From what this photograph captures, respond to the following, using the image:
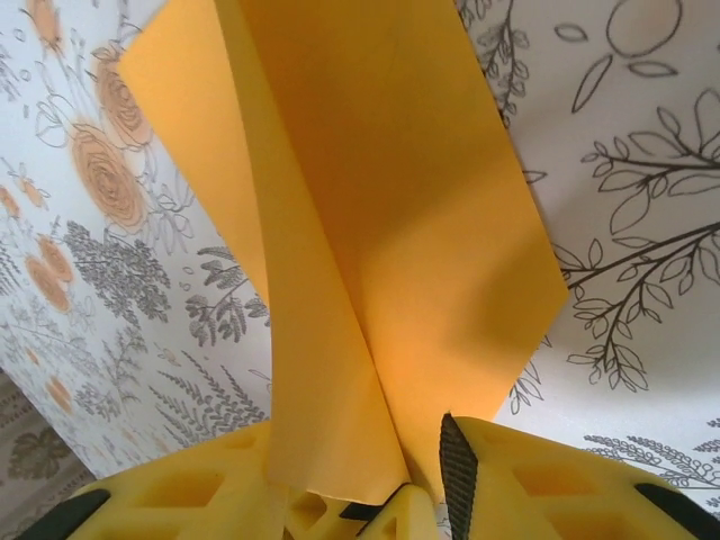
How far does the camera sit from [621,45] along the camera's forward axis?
0.065 m

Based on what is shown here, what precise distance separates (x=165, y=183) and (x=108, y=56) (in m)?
0.040

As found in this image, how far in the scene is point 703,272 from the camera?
0.242ft

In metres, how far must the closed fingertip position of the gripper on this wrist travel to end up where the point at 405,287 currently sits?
0.036

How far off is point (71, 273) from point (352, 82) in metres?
0.218

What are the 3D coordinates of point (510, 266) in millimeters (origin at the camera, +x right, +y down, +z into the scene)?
(30, -1, 91)

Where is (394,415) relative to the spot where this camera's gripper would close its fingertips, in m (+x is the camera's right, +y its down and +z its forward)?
(0.008, 0.009, 0.040)

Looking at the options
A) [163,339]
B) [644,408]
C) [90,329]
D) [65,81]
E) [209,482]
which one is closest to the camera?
[209,482]

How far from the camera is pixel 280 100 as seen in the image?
10.2 centimetres

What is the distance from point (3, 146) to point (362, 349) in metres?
0.205

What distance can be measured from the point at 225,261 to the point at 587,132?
4.57 inches

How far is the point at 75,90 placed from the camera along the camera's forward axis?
0.488 feet

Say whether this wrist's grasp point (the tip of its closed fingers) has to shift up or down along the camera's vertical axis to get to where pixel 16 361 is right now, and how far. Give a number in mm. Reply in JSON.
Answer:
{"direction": "down", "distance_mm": 59}

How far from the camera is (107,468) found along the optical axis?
464 millimetres

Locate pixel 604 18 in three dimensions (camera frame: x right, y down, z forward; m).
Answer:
(0.036, -0.037, 0.065)

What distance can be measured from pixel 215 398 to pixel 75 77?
146 millimetres

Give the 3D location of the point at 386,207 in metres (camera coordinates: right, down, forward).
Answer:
(0.005, -0.014, 0.100)

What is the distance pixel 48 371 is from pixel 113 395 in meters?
0.128

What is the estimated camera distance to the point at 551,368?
0.326ft

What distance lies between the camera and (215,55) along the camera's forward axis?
0.107m

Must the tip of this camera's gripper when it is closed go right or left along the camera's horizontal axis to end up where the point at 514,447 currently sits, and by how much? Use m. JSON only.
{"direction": "right", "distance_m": 0.024}

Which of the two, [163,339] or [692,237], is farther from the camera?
[163,339]

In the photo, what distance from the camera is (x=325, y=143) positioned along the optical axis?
3.98 inches

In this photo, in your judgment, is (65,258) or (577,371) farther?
(65,258)

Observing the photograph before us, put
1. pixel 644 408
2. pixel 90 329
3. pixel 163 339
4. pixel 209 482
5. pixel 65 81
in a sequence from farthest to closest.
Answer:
1. pixel 90 329
2. pixel 163 339
3. pixel 65 81
4. pixel 644 408
5. pixel 209 482

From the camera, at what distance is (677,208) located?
0.234 feet

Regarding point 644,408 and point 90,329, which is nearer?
point 644,408
